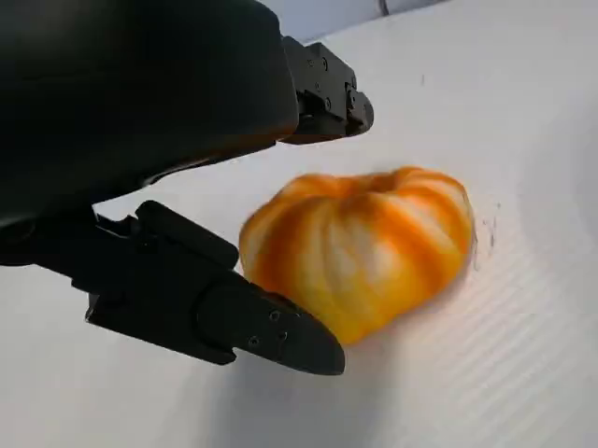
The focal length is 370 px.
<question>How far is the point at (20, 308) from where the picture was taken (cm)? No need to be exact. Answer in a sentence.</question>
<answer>The distance from the camera to the point at (20, 308) is 29 cm.</answer>
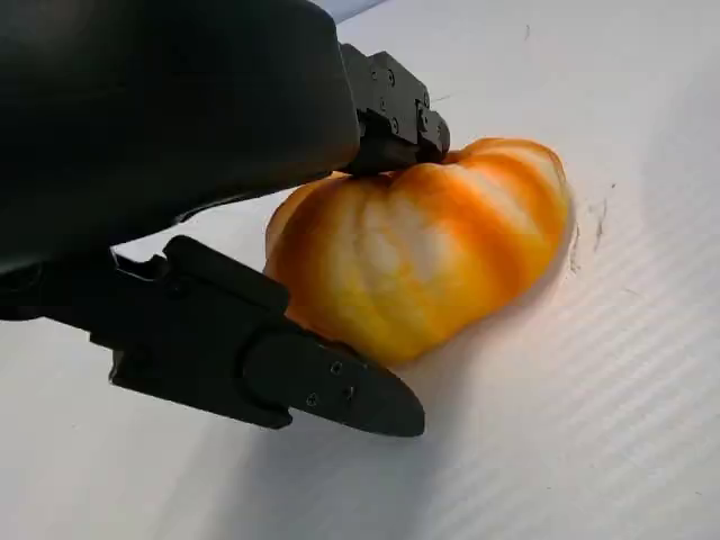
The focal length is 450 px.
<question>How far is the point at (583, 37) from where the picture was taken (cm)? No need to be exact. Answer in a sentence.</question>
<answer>The distance from the camera to the point at (583, 37) is 21 cm.</answer>
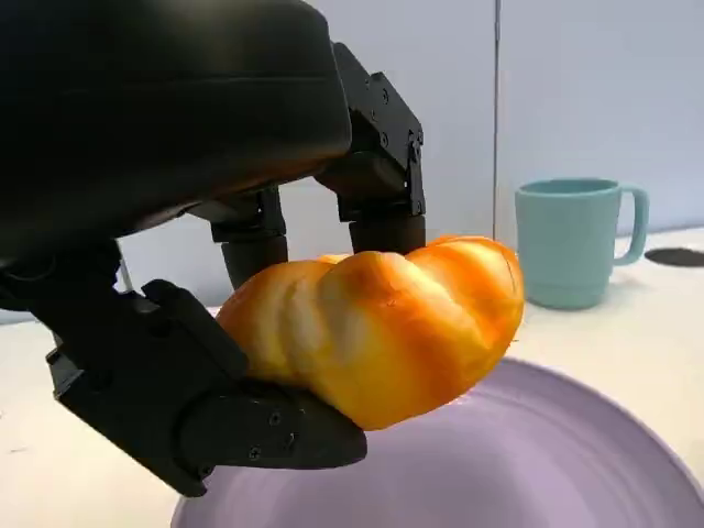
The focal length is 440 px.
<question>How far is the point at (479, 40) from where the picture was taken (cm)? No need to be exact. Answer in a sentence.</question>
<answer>The distance from the camera to the point at (479, 40) is 39 cm.</answer>
